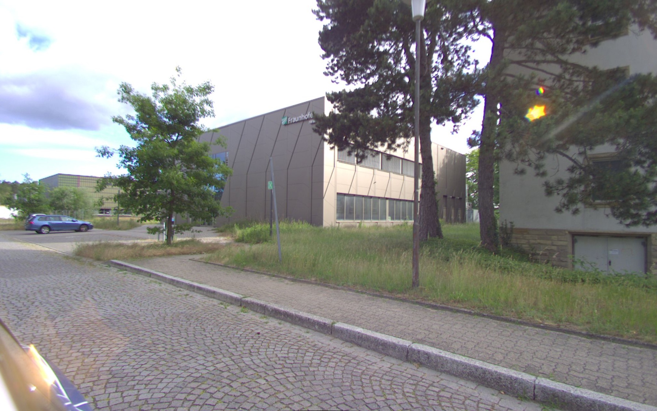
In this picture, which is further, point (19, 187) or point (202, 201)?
point (19, 187)

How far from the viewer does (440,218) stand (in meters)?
16.4

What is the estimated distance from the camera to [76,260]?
1161 centimetres

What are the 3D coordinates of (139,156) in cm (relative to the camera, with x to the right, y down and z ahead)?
(-697, -175, 1291)

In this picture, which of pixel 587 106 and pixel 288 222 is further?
pixel 288 222

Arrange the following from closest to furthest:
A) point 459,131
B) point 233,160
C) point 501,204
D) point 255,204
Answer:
point 501,204 → point 459,131 → point 255,204 → point 233,160

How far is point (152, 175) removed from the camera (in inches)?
504

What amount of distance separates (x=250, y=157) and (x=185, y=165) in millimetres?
16920

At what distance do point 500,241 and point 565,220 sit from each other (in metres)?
3.89

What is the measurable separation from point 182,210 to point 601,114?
13503 millimetres

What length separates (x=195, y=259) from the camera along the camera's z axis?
1108cm

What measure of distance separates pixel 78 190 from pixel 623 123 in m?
85.4

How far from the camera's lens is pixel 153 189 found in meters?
12.6

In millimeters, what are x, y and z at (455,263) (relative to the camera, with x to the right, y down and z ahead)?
(3368, 1463, 8676)

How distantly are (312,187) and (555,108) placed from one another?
1897 cm

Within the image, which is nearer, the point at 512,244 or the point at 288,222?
the point at 512,244

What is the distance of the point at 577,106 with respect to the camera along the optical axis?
7.98 m

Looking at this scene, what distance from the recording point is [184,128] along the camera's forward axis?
559 inches

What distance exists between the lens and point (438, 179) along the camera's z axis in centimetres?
1647

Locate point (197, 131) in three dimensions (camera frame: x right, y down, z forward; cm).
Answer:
(-546, -306, 1476)

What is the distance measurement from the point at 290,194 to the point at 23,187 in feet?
98.3

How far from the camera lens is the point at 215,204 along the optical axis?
14664 mm

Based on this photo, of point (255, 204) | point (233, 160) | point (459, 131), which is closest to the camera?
point (459, 131)
